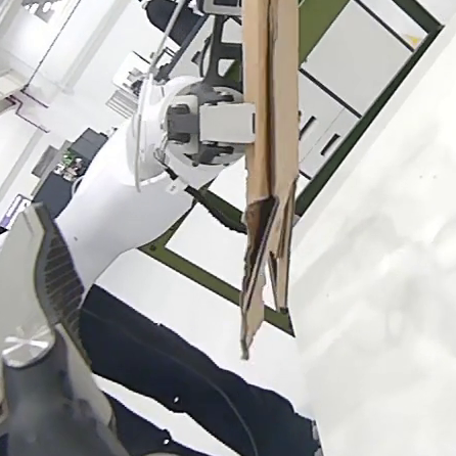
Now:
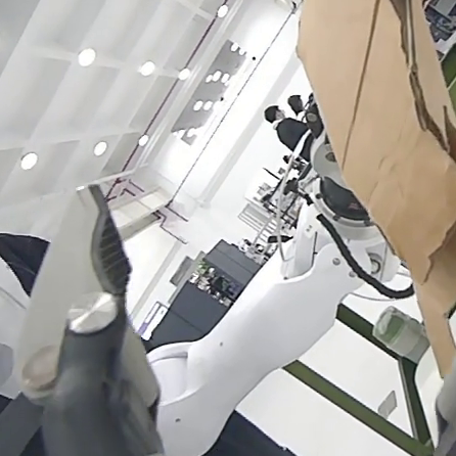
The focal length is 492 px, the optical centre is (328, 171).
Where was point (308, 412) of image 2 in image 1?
[185, 295]
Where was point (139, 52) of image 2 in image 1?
out of view
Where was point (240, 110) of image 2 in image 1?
out of view
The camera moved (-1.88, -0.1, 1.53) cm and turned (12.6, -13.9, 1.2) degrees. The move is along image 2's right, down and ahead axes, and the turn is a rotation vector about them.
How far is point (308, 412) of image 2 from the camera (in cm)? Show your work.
Match in image 1: (185, 295)
Lens distortion: small
Without the rotation = (185, 295) rotated by (-12.6, 13.9, -1.2) degrees = (306, 413)
Disparity in x = 306 - 308 = -2 px, too small to triangulate
Depth by eye ~ 297.1 cm
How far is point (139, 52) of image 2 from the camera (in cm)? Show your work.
Match in image 1: out of view, so can't triangulate
Depth by eye ~ 545.2 cm
